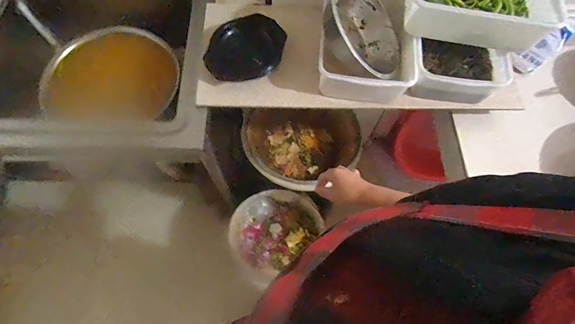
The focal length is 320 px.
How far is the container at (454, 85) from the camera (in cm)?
73.7
